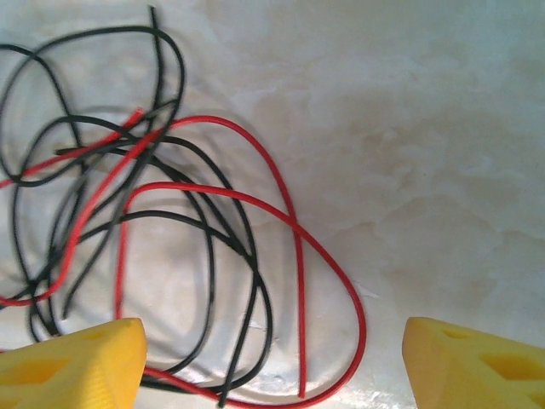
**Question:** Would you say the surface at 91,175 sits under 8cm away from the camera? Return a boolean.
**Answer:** False

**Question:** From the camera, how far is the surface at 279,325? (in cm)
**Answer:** 15.7

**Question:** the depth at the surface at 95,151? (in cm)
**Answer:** 17.4

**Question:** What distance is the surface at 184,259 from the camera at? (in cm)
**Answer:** 16.8

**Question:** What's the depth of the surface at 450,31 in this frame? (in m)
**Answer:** 0.147

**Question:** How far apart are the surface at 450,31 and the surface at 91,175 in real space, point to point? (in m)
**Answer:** 0.191

